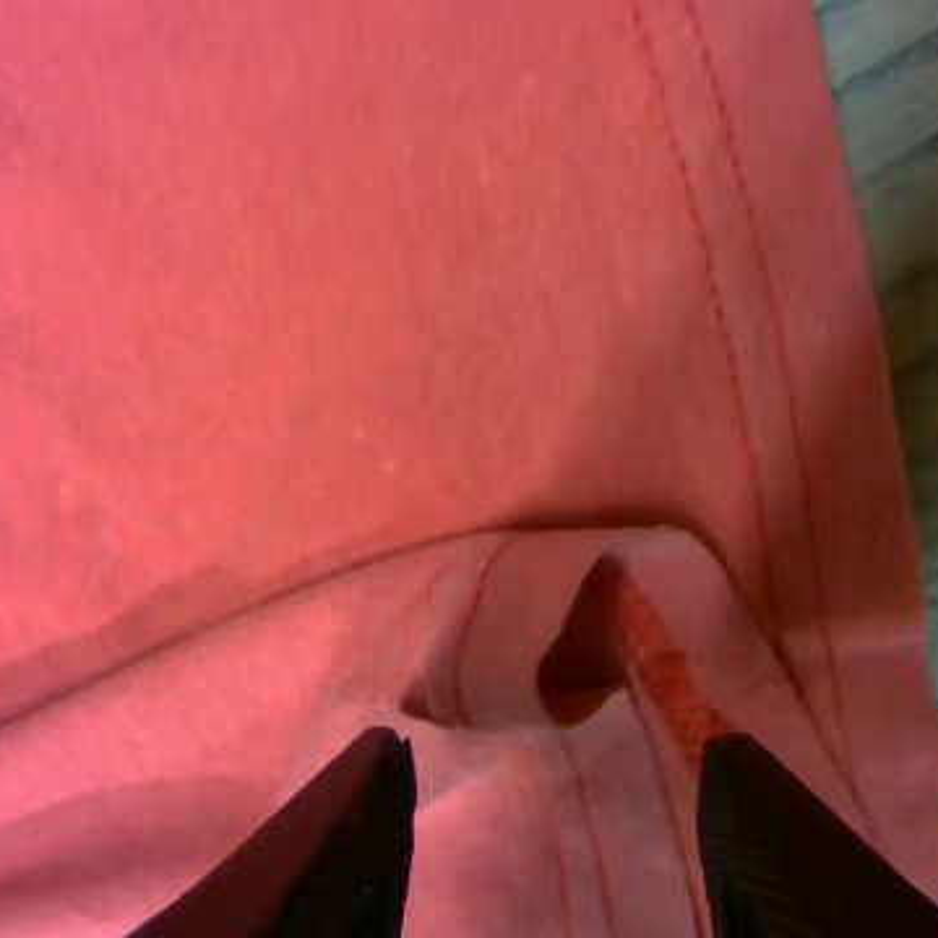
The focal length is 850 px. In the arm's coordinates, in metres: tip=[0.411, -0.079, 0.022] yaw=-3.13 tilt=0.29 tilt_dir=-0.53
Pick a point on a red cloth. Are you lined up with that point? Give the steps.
Red cloth: at (290, 321)
Spot straight below the gripper: (597, 663)
Gap right in the picture ≈ -0.047 m
Gap up in the picture ≈ 0.046 m
Picture right, in the arm's axes = (cos(yaw), sin(yaw)) = (cos(-3.13), sin(-3.13)) = (-1.000, -0.012)
Picture up, in the arm's axes = (-sin(yaw), cos(yaw)) = (0.012, -1.000)
Move = gap right × picture right + gap up × picture up = -0.047 × (-1.000, -0.012) + 0.046 × (0.012, -1.000) = (0.048, -0.045) m
Goal = tip + move = (0.411, -0.079) + (0.048, -0.045) = (0.459, -0.124) m
Length of the move = √(0.048² + (-0.045)²) = 0.066 m
Lined up (within 0.02 m)? 0.066 ≥ 0.02, so no
